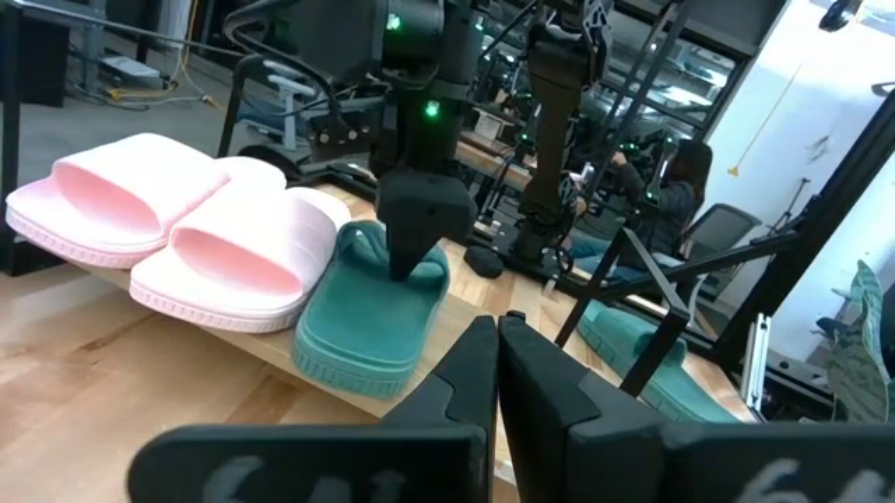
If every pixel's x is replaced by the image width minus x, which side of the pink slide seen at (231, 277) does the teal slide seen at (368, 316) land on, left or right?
left
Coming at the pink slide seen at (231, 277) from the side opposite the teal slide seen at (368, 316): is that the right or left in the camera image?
left
